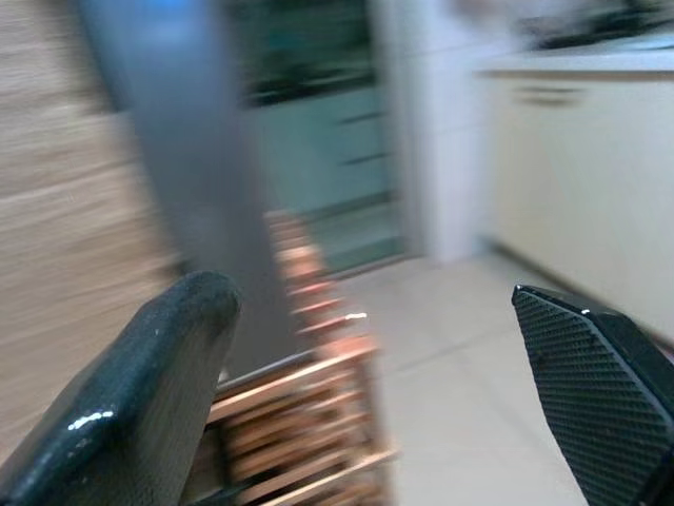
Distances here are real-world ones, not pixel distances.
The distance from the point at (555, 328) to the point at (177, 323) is seven centimetres.
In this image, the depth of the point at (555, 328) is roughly eight centimetres.
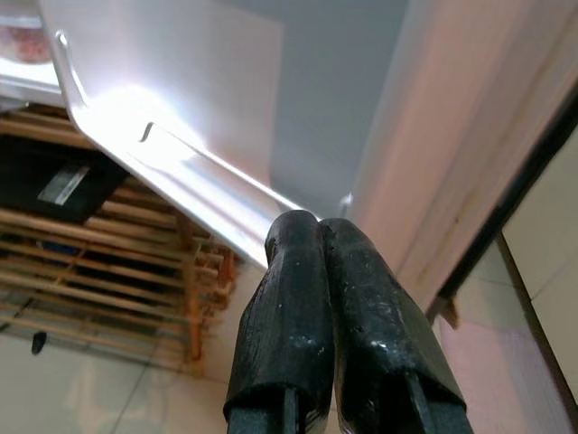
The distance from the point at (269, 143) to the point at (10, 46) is forty-five centimetres.
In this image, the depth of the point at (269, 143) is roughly twenty-eight centimetres.
